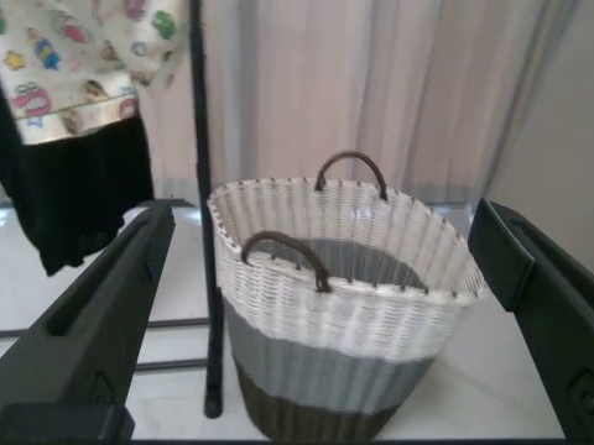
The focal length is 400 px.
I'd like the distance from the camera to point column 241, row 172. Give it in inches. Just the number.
60.6
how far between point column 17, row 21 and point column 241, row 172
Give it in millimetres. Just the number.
1007
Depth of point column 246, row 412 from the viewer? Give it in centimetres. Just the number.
87.6
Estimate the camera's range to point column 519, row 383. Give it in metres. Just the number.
0.973
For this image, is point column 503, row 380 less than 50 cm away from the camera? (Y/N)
N
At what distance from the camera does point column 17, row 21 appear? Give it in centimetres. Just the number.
55.3
